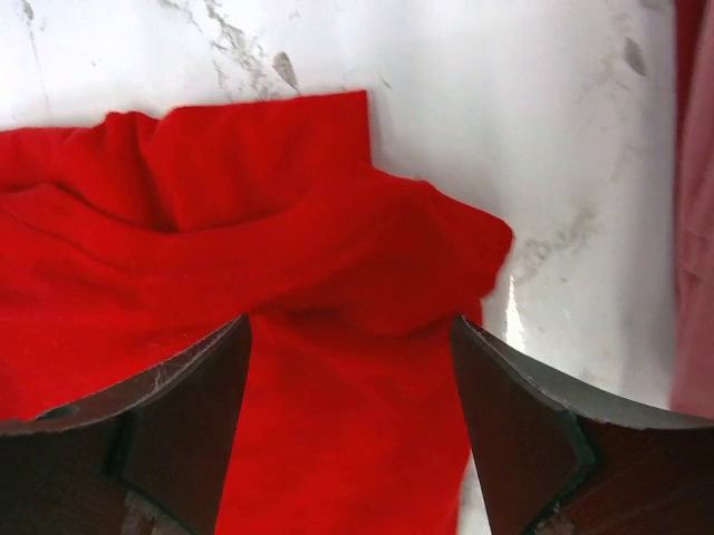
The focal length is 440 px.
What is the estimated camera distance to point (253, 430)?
0.173 meters

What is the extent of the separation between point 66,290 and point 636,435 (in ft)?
0.650

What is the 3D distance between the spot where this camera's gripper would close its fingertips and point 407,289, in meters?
0.027

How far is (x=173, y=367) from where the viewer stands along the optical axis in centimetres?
10.0

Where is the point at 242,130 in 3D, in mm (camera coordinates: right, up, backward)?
(-43, 53, -167)

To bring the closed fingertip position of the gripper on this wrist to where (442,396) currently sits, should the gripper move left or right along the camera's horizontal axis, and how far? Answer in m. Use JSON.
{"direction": "right", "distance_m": 0.035}

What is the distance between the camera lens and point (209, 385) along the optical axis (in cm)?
10.6

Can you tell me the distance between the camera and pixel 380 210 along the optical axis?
0.153m

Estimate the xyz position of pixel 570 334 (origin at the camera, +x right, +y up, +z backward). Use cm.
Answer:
(8.4, -2.6, -16.8)

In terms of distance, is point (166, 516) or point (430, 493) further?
point (430, 493)

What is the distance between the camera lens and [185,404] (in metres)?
0.092

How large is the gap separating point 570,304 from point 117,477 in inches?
6.18

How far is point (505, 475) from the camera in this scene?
0.316 feet

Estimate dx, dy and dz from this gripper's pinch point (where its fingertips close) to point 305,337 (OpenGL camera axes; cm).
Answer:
(-1.7, -0.5, -1.6)

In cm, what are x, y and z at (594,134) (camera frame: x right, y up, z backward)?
(8.7, 4.9, -15.7)

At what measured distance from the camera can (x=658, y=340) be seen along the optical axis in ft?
0.534

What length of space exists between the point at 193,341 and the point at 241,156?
0.248 ft

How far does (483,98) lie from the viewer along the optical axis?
16.2cm

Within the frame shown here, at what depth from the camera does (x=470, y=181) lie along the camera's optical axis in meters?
0.167

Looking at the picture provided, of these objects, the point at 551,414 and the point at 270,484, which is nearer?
the point at 551,414

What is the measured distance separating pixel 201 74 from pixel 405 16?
0.086m

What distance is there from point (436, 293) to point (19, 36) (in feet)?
0.703

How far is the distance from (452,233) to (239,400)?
9.0 centimetres

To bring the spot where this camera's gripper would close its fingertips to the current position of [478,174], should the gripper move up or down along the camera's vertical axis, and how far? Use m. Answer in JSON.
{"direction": "up", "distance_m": 0.057}

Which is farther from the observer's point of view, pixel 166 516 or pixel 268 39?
pixel 268 39
